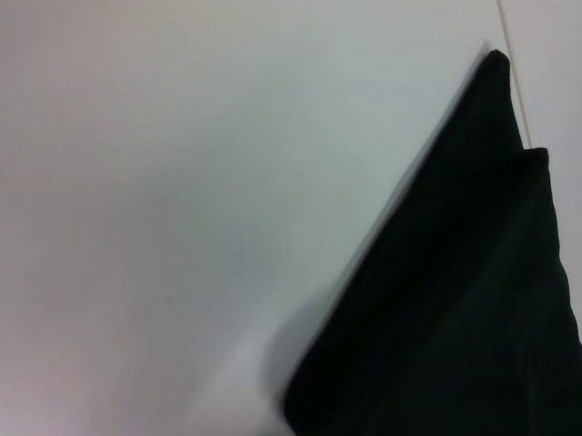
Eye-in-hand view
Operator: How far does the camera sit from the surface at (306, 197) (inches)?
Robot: 7.3 in
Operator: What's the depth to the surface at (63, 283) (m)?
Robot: 0.124 m
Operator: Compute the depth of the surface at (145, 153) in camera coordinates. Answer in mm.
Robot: 139 mm
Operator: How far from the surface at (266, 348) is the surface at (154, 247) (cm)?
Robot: 5.5 cm
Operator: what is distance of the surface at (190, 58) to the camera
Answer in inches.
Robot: 5.8 in
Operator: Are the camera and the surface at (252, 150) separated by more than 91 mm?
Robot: yes
